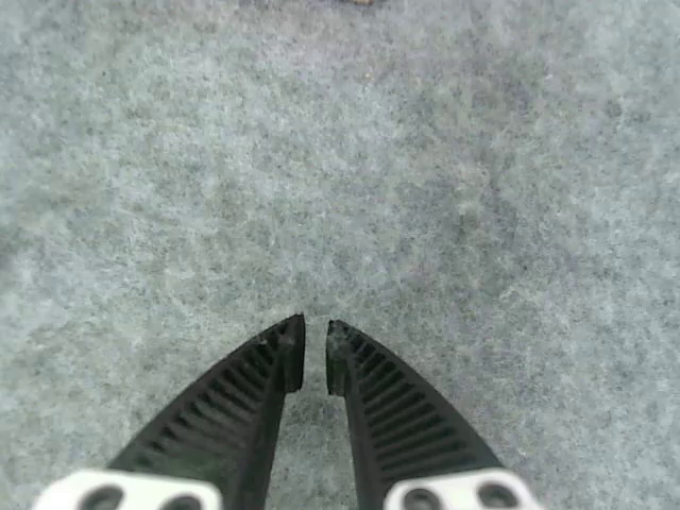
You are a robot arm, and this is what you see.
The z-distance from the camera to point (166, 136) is 14 cm.
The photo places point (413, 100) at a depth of 15 cm.
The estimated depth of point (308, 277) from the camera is 14 cm.
